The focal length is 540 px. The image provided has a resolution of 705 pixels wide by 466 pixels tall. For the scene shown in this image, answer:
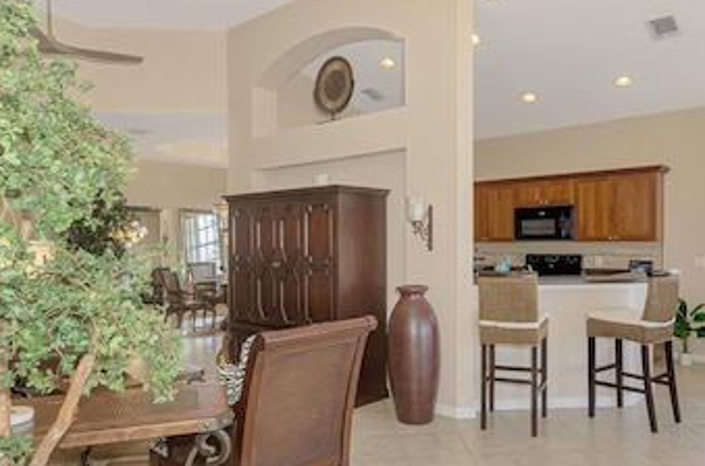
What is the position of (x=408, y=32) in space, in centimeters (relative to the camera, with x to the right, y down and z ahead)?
(48, -166, 453)

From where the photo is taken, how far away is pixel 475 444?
11.8ft

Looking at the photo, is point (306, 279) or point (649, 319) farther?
point (306, 279)

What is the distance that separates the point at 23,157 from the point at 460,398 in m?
3.68

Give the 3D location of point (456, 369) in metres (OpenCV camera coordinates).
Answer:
(0.83, 1.07, 4.19)

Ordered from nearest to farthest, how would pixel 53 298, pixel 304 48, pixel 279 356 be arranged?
1. pixel 53 298
2. pixel 279 356
3. pixel 304 48

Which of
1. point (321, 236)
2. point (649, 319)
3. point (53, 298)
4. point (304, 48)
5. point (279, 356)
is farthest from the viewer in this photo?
point (304, 48)

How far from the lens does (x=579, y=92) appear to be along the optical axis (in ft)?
21.8

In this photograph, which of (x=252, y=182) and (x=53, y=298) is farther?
(x=252, y=182)

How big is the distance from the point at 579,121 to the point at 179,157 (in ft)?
22.2

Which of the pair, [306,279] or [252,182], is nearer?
[306,279]

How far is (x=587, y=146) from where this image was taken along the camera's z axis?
285 inches

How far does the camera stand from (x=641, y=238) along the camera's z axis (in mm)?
6642

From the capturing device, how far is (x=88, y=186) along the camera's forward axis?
125 cm

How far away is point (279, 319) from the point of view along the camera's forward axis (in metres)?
4.88

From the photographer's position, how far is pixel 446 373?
13.9 ft

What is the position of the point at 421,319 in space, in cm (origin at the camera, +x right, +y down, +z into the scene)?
(53, 66, 408)

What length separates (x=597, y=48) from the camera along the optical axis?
576 centimetres

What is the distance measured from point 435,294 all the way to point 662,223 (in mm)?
3910

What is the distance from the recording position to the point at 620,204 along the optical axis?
22.5 ft

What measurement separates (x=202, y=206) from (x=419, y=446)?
8652 mm

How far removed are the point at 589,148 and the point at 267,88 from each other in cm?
431

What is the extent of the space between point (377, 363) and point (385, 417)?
53cm
